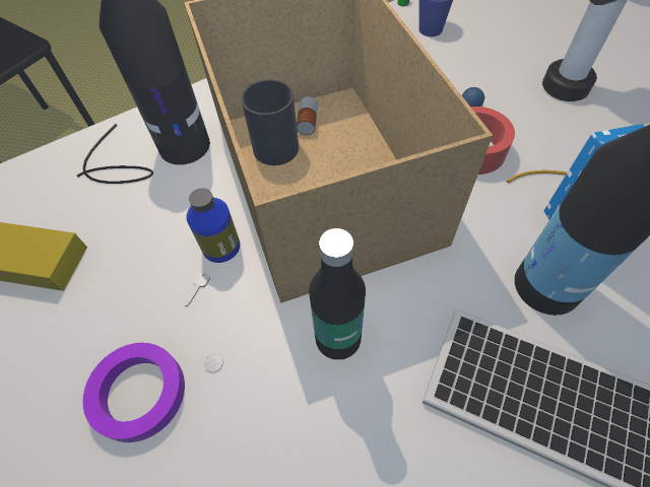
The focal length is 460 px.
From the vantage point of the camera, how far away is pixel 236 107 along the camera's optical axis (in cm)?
80.3

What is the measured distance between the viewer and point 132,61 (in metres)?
0.603

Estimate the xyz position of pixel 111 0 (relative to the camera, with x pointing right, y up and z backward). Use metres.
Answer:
(-0.259, 0.294, -0.555)

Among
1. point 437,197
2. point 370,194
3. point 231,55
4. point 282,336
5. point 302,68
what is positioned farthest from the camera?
point 302,68

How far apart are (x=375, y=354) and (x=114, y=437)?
31.9 centimetres

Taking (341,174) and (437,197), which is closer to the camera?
(437,197)

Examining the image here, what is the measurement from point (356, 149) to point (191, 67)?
70.69 inches

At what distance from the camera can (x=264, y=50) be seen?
733 mm

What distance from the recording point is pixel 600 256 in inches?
18.91

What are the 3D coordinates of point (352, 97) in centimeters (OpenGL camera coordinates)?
(5.1, 26.8, -84.3)

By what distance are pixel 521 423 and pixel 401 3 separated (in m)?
0.870

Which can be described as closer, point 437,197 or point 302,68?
point 437,197

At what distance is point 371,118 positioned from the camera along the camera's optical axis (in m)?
0.813

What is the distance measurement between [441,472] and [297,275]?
0.918 feet

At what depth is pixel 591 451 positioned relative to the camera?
0.502m

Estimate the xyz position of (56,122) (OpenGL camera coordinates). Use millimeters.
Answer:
(-1218, 550, -2079)

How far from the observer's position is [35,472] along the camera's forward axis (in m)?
0.524

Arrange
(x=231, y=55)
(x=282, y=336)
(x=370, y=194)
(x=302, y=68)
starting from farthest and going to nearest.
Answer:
(x=302, y=68), (x=231, y=55), (x=282, y=336), (x=370, y=194)

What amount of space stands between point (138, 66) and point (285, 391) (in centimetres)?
46.5

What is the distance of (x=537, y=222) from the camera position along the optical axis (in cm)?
68.6

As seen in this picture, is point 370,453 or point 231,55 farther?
point 231,55

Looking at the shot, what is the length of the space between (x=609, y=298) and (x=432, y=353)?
25.7 cm

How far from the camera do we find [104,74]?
225.2 cm
